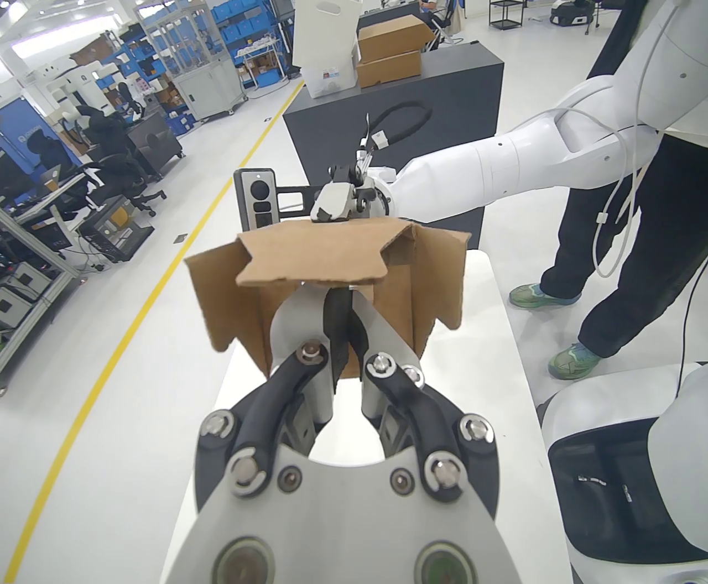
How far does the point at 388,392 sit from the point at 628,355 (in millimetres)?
1455

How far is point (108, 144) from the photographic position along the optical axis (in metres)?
2.823

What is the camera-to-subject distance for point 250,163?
3030mm

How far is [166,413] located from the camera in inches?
52.39

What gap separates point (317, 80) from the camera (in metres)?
0.916

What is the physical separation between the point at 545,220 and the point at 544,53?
330.6 cm

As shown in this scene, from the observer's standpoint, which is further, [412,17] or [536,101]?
[536,101]

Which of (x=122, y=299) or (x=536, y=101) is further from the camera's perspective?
(x=536, y=101)

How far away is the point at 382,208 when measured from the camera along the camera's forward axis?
0.286 m

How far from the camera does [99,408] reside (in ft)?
4.765

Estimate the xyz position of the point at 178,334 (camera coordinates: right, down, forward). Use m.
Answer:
(-1.055, 0.248, 1.647)

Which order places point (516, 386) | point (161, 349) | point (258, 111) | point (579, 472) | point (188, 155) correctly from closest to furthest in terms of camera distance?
point (516, 386) < point (579, 472) < point (161, 349) < point (188, 155) < point (258, 111)

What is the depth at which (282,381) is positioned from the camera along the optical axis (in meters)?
0.084

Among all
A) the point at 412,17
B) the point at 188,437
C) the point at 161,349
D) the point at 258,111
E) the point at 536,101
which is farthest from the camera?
the point at 258,111

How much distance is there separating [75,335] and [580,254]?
10.277 feet

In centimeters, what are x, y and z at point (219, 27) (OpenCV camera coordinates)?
(-262.4, -559.6, 508.2)

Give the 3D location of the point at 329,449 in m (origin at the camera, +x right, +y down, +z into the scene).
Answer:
(-0.026, 0.265, 0.449)

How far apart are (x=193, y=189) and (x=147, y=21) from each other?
419.1 cm

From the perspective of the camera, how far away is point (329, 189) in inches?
7.12

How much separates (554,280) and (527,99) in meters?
2.407

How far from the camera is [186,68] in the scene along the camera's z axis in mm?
4594

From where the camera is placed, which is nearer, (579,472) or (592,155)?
(592,155)

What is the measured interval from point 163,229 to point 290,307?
3.142 meters
